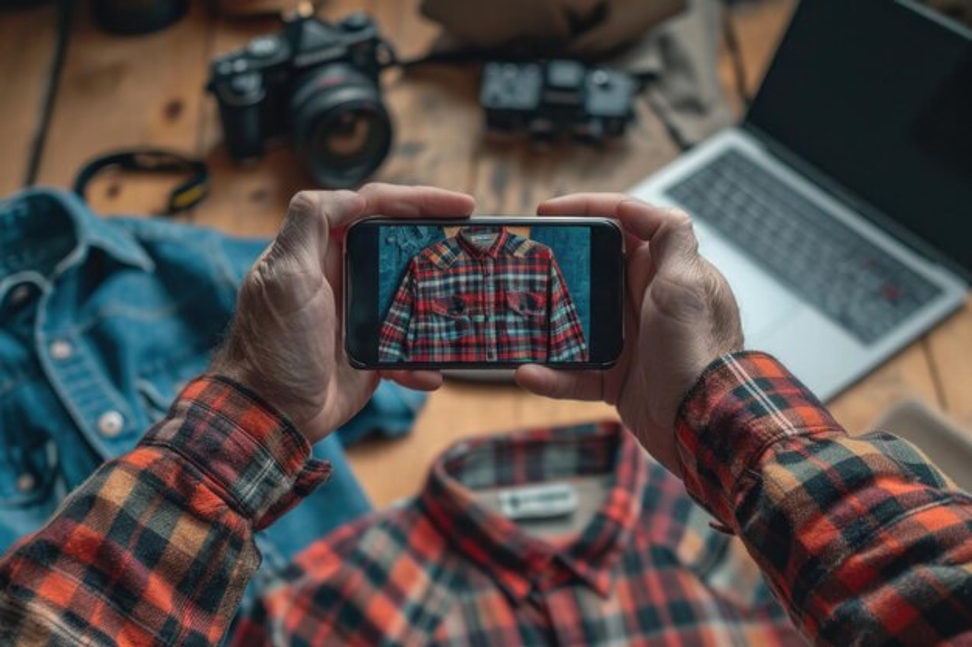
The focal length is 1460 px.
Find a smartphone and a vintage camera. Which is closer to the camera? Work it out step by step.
Smartphone: at (485, 292), depth ≈ 85.0 cm
Vintage camera: at (309, 96), depth ≈ 108.4 cm
Depths: 85.0 < 108.4
Answer: smartphone
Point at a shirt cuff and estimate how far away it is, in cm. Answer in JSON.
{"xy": [241, 447], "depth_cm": 79.4}
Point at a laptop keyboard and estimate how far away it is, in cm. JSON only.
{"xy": [803, 247], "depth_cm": 109.3}
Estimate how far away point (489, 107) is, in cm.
113.4
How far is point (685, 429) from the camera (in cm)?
81.4
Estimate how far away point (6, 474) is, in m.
0.95
